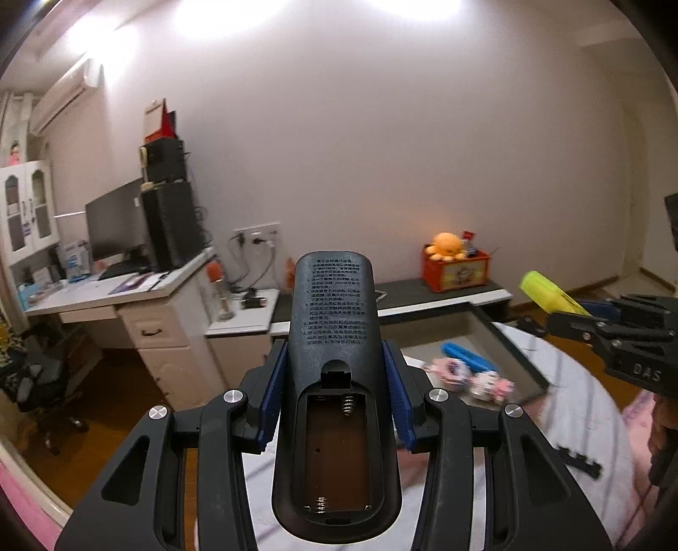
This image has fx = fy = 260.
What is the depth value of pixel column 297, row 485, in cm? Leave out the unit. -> 5.7
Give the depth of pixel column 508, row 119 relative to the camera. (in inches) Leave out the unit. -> 43.0
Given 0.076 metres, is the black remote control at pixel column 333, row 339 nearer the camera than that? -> No
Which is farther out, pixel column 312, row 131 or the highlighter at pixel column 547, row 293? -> pixel column 312, row 131
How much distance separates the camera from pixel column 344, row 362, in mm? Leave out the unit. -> 100
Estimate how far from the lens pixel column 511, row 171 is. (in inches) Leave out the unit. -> 47.9
